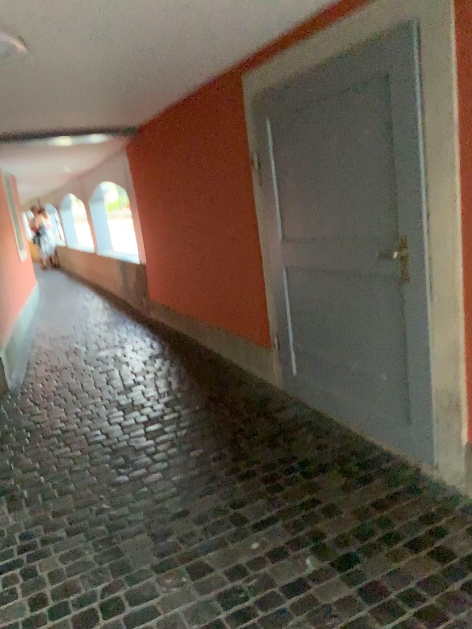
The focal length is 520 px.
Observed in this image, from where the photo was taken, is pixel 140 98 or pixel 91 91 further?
pixel 140 98

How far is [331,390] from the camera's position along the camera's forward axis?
2975mm

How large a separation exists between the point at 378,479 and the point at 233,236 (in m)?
2.02

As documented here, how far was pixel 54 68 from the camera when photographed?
107 inches

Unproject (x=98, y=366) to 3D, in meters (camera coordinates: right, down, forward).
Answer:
(-1.18, 0.51, 4.50)

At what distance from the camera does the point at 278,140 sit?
117 inches

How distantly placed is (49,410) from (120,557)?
1.83 m

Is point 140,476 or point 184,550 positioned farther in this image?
point 140,476

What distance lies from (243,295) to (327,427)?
1238 millimetres

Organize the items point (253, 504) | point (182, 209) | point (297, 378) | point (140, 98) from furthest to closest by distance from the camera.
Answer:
point (182, 209), point (140, 98), point (297, 378), point (253, 504)

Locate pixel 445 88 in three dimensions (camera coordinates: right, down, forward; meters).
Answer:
(0.77, -0.81, 1.91)

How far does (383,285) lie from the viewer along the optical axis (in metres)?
2.42

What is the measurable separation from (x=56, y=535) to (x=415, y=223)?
6.62 ft

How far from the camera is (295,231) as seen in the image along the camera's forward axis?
118 inches

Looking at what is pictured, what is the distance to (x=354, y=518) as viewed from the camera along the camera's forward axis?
2160mm

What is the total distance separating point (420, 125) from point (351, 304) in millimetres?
959

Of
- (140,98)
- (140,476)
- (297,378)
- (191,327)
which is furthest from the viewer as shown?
(191,327)

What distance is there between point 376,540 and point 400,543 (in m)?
0.09

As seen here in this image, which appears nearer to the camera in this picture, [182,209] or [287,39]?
[287,39]

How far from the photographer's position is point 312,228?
9.33 feet

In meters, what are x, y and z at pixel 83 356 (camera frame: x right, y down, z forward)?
(-1.39, 0.45, 4.80)

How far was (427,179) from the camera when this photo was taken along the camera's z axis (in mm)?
2057

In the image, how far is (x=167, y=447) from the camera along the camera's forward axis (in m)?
2.97
